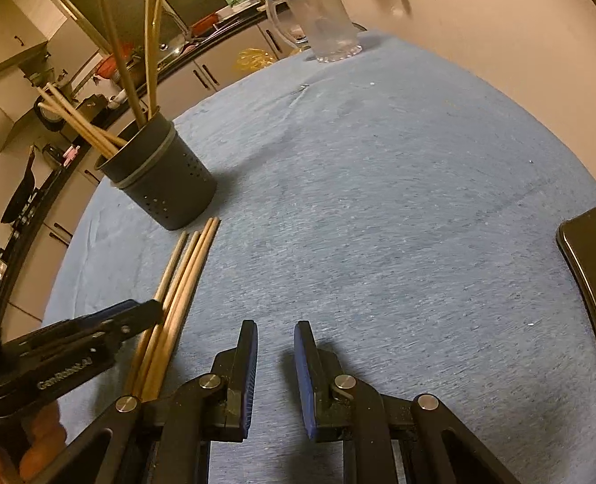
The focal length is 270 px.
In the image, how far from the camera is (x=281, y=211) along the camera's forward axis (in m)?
0.206

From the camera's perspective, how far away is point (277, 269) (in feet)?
0.580

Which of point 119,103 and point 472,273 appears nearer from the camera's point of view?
point 472,273

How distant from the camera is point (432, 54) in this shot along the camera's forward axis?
0.889 ft

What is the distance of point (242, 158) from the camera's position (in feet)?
0.907

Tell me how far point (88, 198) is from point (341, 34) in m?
1.345

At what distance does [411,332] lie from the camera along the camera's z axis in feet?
0.399

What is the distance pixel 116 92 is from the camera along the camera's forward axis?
146.1 centimetres

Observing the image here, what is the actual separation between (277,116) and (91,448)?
1.096 ft

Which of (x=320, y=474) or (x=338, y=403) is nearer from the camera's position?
(x=338, y=403)

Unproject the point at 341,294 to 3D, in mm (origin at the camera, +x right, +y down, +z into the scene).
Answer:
(24, 29, 149)

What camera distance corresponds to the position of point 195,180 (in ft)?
0.776

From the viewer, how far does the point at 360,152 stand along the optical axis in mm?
209

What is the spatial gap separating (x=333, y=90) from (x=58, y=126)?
1840 millimetres

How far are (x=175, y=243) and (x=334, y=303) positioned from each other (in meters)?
0.168

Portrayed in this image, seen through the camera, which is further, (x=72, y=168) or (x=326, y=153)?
(x=72, y=168)

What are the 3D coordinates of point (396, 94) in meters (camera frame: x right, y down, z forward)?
(0.104, -0.152, 0.240)

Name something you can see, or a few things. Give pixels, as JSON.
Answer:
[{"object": "clear jug", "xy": [322, 22]}]
